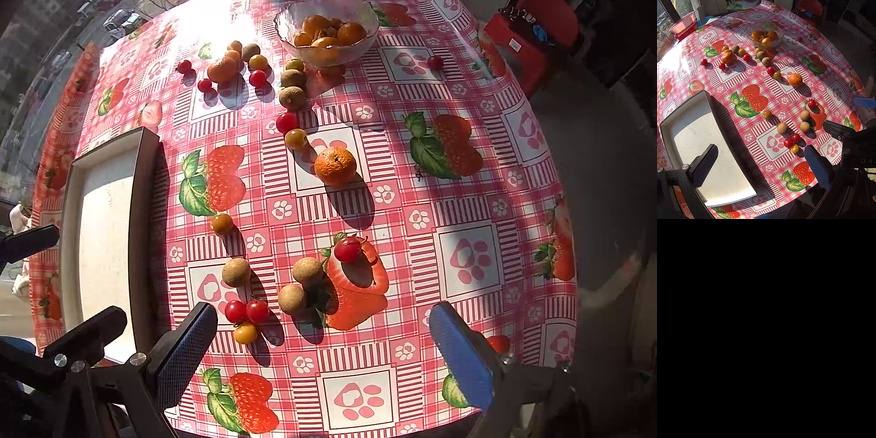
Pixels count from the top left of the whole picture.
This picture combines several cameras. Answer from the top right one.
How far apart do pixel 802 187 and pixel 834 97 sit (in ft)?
0.927

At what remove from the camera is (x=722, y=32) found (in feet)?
1.028

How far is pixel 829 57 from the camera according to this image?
301 millimetres

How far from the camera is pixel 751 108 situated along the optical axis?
25.4 centimetres

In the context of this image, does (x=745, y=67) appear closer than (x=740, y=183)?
No

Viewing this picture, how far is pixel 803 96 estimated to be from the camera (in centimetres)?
27.0

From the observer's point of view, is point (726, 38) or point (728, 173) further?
point (726, 38)

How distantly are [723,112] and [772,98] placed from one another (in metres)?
0.129

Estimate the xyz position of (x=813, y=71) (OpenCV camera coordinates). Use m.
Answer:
(0.149, -0.121, 0.290)

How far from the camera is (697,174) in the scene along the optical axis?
56 mm

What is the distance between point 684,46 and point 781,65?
446 millimetres

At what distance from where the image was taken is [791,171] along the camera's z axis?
226 mm

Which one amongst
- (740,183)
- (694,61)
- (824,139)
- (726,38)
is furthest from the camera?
(726,38)

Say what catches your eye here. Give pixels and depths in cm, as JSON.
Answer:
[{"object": "empty white tray", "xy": [700, 135], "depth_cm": 22.7}]

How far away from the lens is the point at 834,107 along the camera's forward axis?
0.271 metres

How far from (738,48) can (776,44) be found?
11.5cm

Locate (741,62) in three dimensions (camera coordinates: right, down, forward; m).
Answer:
(-0.073, -0.142, 0.282)

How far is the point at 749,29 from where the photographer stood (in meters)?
0.269
